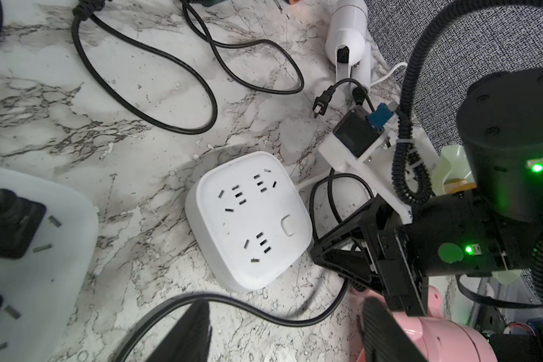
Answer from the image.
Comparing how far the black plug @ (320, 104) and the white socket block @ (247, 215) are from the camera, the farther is the black plug.
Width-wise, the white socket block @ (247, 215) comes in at 9.7 centimeters.
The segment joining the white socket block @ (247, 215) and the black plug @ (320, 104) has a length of 20.1 centimeters.
